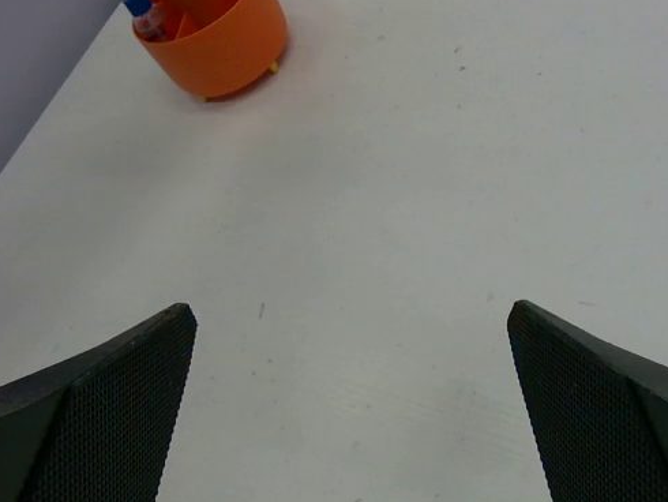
- the blue-capped bottle at x=137, y=2 camera distance: 50.3 centimeters.
- direct distance the blue-capped bottle at x=137, y=2–the spot at x=286, y=263: 29.0 centimeters.
- the spot at x=153, y=422 camera depth: 12.4 centimeters.
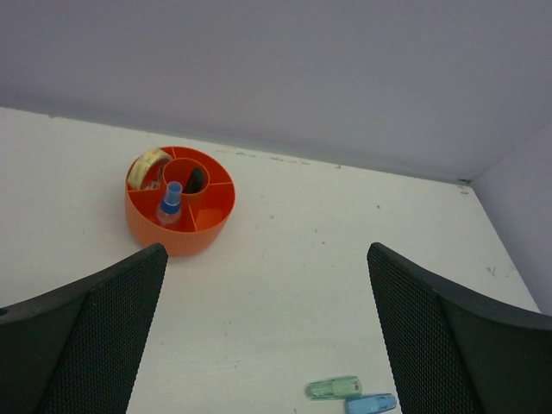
- the bottle at x=170, y=203 camera distance: 39.5 centimeters.
- direct distance the spot at x=520, y=251–the bottle at x=170, y=203: 86.0 centimeters.
- the spot at x=520, y=251 camera depth: 83.5 centimeters.
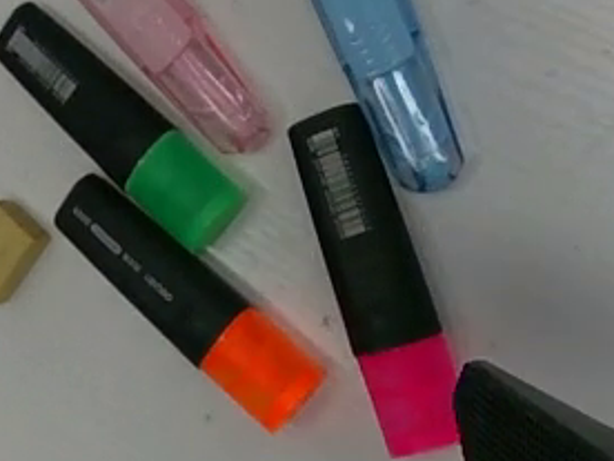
- the spot at x=139, y=85 camera distance: 29.1 centimeters.
- direct distance the spot at x=474, y=161–the tan eraser at x=1, y=252: 16.2 centimeters.
- the tan eraser at x=1, y=252 camera depth: 29.9 centimeters.
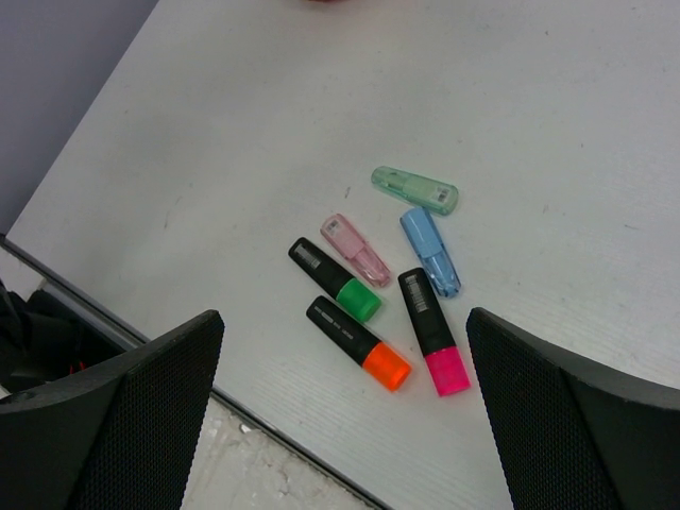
- the counter at x=267, y=128 camera distance: 47.7 centimeters.
- direct distance the spot at x=218, y=133–the counter at x=267, y=128: 6.8 centimeters.
- the spot at x=116, y=163 camera depth: 54.9 centimeters.
